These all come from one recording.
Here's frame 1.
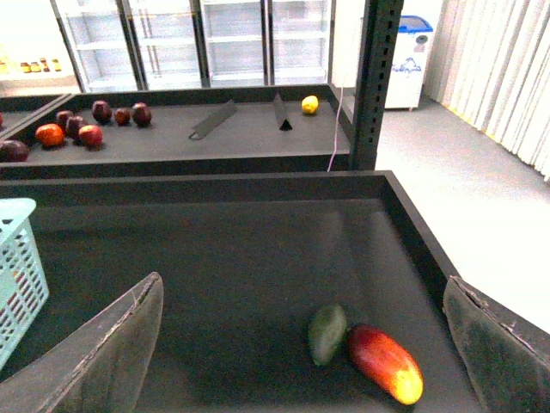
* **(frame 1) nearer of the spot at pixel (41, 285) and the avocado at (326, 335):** The avocado at (326, 335).
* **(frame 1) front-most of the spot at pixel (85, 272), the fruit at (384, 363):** The fruit at (384, 363).
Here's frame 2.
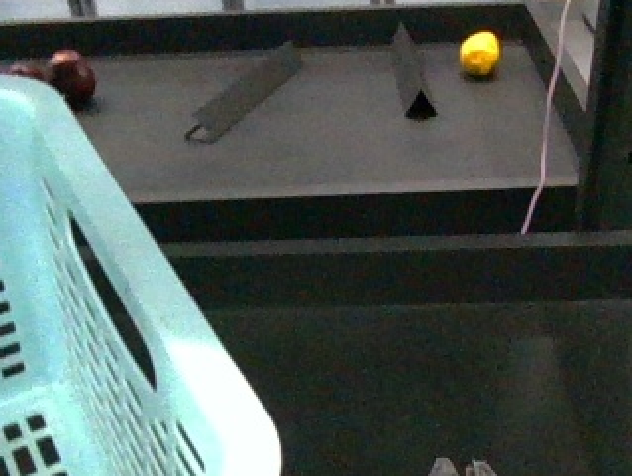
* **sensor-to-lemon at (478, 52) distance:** 134.8 centimeters.
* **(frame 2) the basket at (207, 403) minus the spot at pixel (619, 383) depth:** -44.4 centimeters.
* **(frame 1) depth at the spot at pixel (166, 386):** 48.8 centimeters.
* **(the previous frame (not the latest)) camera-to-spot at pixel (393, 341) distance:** 48.7 centimeters.
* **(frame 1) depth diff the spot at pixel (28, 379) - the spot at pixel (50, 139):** -116.0 centimeters.
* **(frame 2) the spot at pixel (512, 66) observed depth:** 141.0 centimeters.
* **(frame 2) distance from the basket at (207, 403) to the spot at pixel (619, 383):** 55.2 centimeters.
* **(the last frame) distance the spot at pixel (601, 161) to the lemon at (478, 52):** 61.7 centimeters.
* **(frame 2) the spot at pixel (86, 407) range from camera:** 44.5 centimeters.
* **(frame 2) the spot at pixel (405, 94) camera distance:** 130.6 centimeters.
